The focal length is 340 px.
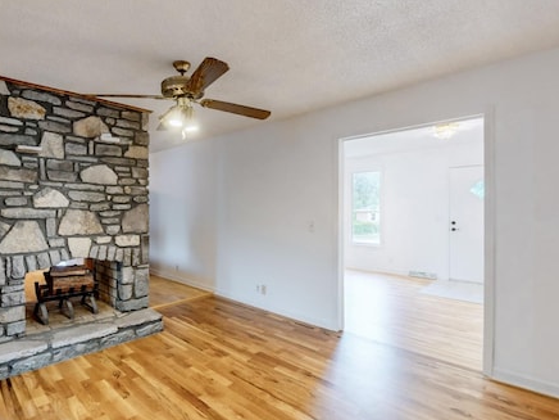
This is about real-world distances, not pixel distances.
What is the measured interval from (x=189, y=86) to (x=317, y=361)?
97.3 inches

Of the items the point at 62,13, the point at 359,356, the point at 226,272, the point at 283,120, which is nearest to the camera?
the point at 62,13

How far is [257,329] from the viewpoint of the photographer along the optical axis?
3.74 metres

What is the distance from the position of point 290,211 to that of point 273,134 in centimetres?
101

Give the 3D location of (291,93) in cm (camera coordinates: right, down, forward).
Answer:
(9, -111, 328)

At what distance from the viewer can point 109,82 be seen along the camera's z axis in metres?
2.82

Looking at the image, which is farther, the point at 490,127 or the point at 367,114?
the point at 367,114

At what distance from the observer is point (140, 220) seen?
11.7 ft

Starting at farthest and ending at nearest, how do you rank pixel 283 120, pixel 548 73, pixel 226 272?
pixel 226 272 → pixel 283 120 → pixel 548 73

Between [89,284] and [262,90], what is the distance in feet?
8.92

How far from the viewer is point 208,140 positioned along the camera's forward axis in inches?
206

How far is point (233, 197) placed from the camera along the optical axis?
192 inches

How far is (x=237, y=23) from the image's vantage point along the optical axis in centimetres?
201

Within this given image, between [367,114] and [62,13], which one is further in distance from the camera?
[367,114]

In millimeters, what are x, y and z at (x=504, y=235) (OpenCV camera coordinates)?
(1694, 197, 2883)

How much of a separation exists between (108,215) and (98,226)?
0.16 meters

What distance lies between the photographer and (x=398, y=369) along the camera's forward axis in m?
3.00

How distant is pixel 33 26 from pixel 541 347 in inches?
160

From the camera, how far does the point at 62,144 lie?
2932 millimetres

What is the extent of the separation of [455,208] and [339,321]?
3909 mm

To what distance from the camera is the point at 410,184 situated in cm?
705

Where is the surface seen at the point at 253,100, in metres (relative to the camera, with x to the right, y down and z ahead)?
(-0.29, -1.10, 3.42)

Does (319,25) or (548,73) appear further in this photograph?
(548,73)
